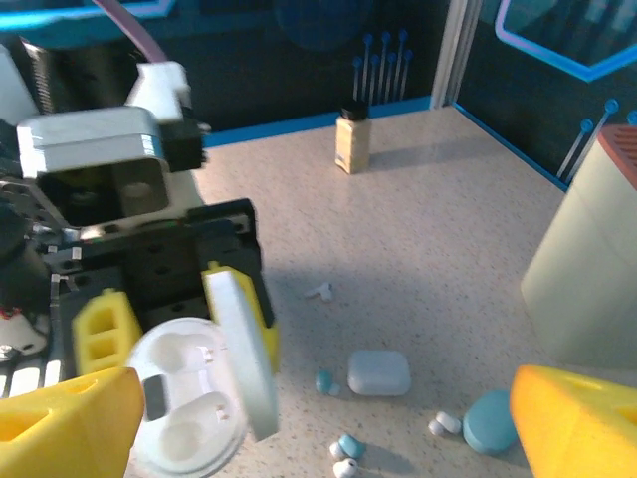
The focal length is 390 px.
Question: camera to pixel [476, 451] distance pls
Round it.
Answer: 34 centimetres

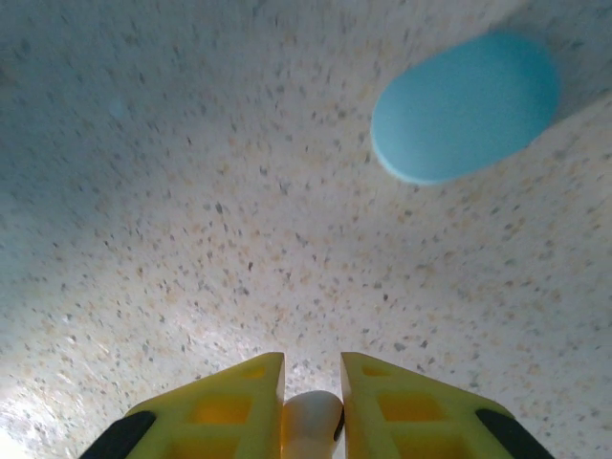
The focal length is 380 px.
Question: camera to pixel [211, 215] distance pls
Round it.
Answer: 17 centimetres

